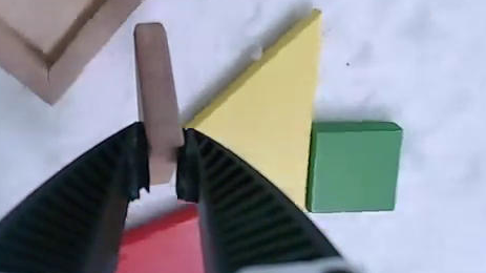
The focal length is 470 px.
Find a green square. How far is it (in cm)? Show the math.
Pixel: (353, 168)
Edges: (309, 166), (398, 166)
Span in pixels = 398 - 309 = 89 px
True span ≈ 3.3 cm
Depth = focal length × true span / span in pixels = 470 × 3.3 / 89 = 17.4 cm
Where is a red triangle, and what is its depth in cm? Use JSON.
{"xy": [160, 253], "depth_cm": 18.6}
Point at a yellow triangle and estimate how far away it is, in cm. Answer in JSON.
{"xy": [259, 117], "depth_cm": 17.4}
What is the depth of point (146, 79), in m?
0.128
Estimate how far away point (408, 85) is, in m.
0.179
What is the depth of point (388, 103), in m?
0.181
